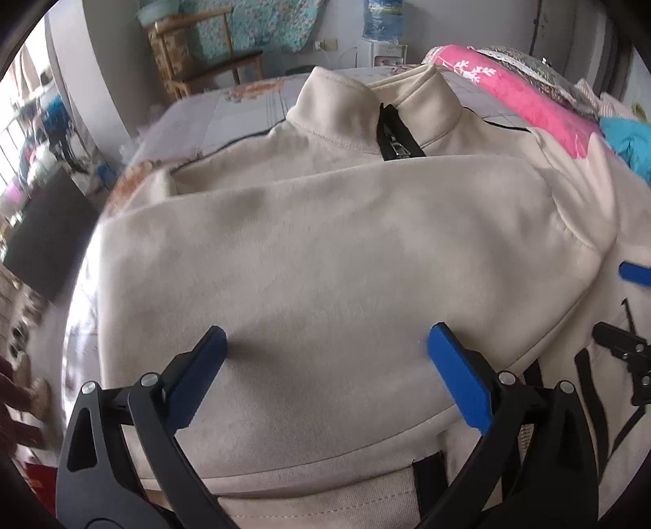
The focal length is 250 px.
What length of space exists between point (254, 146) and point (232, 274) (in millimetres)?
132

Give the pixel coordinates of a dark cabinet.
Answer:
(44, 236)

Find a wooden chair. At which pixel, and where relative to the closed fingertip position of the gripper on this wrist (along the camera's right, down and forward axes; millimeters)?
[203, 61], offset (-698, -1147, 806)

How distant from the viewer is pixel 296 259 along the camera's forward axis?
132mm

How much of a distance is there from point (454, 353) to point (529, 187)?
16.5 cm

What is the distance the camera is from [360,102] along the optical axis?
17.8 centimetres

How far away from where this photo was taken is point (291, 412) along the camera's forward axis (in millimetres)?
88

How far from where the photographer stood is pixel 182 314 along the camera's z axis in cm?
11.5

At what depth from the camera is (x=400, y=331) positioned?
0.106 m

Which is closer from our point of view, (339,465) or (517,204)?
(339,465)

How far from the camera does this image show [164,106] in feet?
3.679

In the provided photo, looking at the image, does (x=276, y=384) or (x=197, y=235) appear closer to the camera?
(x=276, y=384)

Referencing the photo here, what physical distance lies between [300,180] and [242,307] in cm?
9.1

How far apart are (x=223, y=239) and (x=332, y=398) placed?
102mm

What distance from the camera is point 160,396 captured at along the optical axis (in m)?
0.059

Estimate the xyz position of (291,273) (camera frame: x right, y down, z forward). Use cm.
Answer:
(-1.9, 0.7, 12.9)

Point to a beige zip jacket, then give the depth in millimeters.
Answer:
(325, 252), 131 millimeters

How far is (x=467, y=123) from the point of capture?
19.9cm

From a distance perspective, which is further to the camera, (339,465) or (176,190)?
(176,190)

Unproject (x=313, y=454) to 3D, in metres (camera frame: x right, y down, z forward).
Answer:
(-0.006, 0.076, 0.076)
